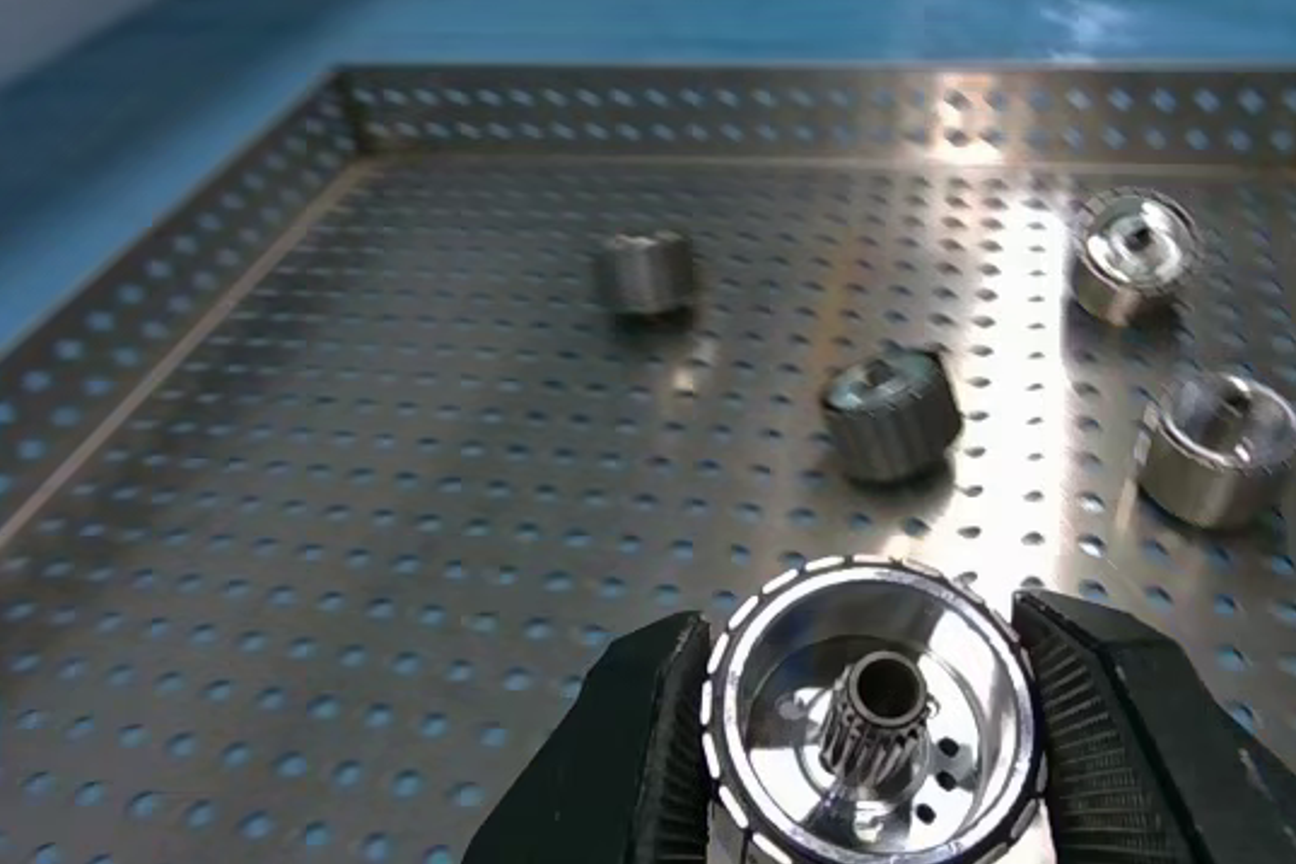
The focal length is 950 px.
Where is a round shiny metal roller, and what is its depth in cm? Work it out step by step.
Position in the image: (870, 715)
Edges: (705, 758), (1033, 720)
Span in the image = sqrt((1033 - 705)^2 + (758 - 720)^2) = 330 px
Actual span: about 3.3 cm
Distance from the camera = focal length * actual span / span in the image = 950 * 3.3 / 330 = 9.5 cm
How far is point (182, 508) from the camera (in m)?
0.28
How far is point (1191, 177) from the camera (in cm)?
35.9
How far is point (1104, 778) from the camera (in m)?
0.08
